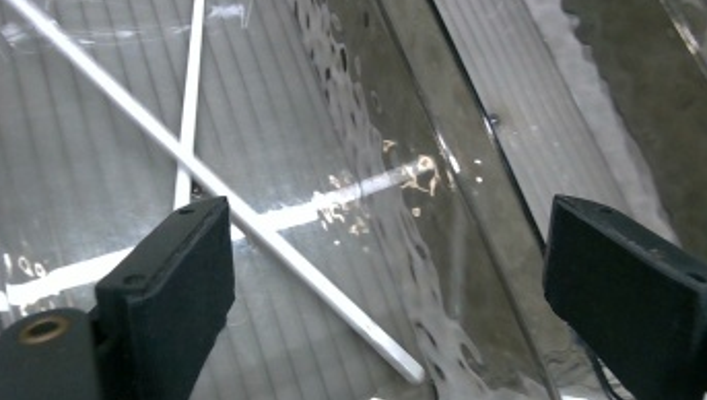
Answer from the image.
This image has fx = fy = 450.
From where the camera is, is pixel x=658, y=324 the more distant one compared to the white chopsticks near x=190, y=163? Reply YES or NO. NO.
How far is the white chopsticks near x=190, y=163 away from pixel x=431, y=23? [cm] 11.7cm.
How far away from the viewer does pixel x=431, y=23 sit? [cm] 17.1cm.
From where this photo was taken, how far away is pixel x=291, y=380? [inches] 7.3in.
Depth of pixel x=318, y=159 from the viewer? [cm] 22.1cm.
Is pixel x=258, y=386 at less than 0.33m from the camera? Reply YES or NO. YES.
